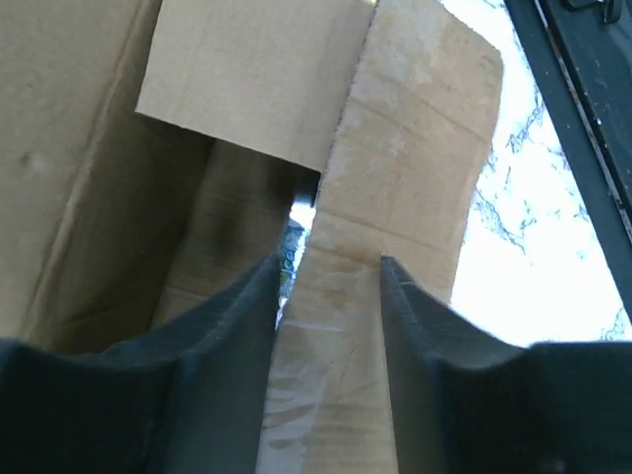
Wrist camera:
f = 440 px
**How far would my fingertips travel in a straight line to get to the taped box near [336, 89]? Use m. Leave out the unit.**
0.072

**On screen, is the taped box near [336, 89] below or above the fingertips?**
above

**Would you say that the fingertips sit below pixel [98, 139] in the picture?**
yes

